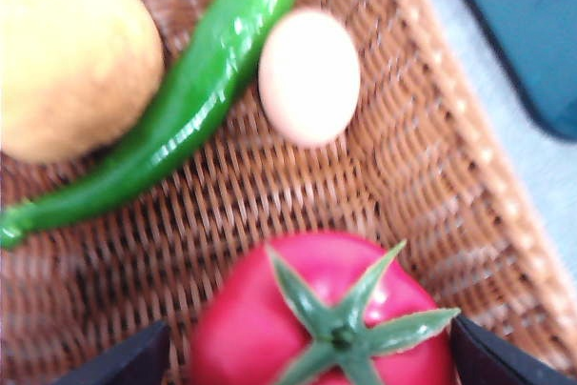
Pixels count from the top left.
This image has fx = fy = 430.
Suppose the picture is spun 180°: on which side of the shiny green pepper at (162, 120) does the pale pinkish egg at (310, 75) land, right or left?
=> Left.
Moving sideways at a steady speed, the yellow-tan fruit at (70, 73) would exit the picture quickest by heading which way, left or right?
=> Left.
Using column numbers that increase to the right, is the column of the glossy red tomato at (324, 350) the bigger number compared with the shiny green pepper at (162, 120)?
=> Yes.
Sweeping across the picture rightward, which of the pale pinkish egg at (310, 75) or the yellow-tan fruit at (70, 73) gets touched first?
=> The yellow-tan fruit.
